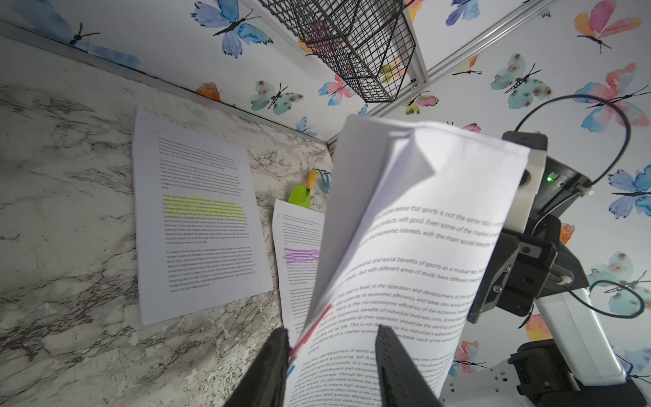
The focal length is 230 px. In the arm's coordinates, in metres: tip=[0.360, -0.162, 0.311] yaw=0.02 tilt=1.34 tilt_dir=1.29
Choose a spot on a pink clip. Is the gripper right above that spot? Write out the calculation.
Pink clip: pixel (303, 340)
Spot straight below the gripper: (104, 388)
Gap right in the image ≈ 0.007 m
Gap up in the image ≈ 0.004 m
Image right, in the arm's axes = (cos(yaw), sin(yaw)) = (cos(0.02), sin(0.02)) = (1.000, 0.020)
Image up, in the arm's axes = (-sin(yaw), cos(yaw)) = (-0.020, 1.000)
Move = gap right × image right + gap up × image up = 0.007 × (1.000, 0.020) + 0.004 × (-0.020, 1.000) = (0.007, 0.004) m
New position = tip + move = (0.360, -0.162) + (0.007, 0.004) = (0.367, -0.158) m
Distance to move = √(0.007² + 0.004²) = 0.008 m
Lined up (within 0.02 m)? 0.008 < 0.02, so yes
